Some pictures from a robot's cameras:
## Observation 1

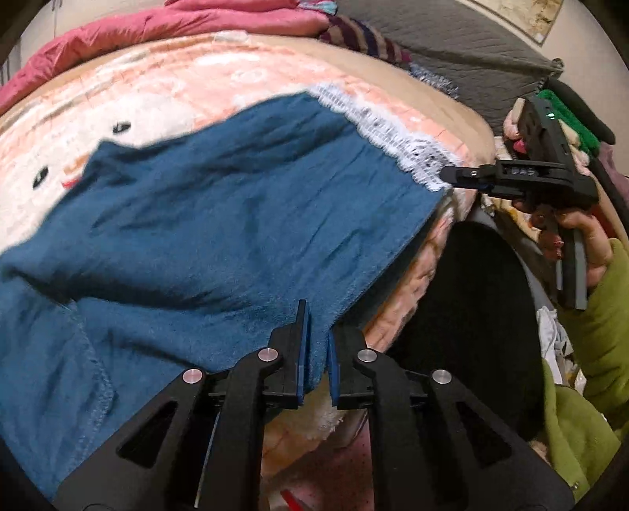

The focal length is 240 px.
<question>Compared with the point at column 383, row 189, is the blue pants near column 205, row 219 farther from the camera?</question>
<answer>no</answer>
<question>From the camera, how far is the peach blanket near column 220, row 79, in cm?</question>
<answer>28.7 cm</answer>
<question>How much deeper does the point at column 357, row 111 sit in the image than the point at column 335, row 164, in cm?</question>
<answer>4.7 cm</answer>
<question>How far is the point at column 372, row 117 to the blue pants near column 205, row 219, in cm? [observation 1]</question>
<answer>22.6 cm</answer>
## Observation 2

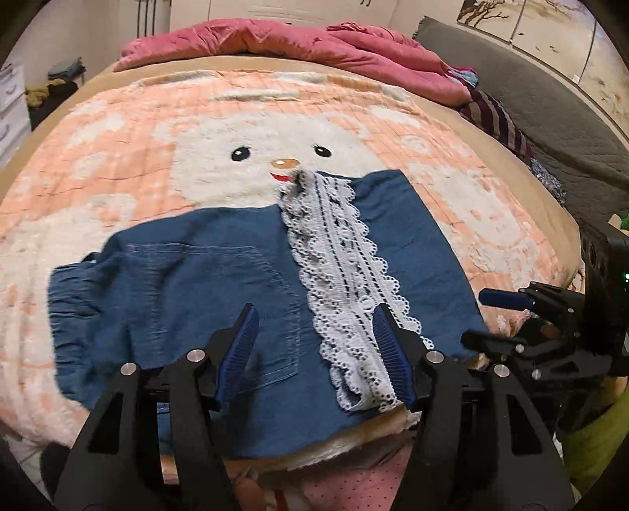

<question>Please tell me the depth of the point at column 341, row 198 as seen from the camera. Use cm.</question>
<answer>22.1 cm</answer>
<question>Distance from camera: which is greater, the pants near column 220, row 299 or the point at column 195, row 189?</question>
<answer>the point at column 195, row 189</answer>
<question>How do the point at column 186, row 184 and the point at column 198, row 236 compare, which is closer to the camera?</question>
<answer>the point at column 198, row 236</answer>
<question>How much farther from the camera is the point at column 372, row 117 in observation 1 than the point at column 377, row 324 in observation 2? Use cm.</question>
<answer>13.7 cm</answer>
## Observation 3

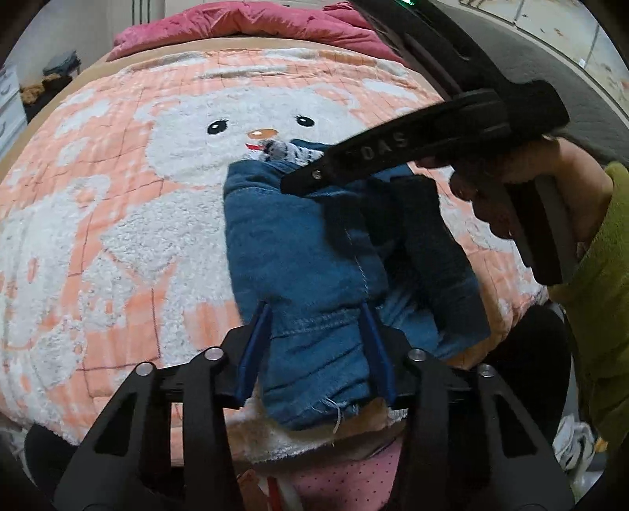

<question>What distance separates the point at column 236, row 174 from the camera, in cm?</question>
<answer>16.6 cm</answer>
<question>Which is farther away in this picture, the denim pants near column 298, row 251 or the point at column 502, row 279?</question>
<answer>the point at column 502, row 279</answer>
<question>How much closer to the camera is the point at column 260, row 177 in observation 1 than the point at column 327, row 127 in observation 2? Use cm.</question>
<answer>20.0 cm</answer>
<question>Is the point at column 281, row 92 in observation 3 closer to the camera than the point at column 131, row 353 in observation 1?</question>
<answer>no</answer>
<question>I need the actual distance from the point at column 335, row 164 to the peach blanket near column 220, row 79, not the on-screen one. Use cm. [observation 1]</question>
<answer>26.9 cm</answer>
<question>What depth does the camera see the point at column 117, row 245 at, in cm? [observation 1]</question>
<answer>10.5 cm</answer>
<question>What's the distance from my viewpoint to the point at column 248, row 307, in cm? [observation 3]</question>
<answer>12.9 cm</answer>
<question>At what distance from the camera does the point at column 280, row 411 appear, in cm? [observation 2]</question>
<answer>12.0 cm</answer>
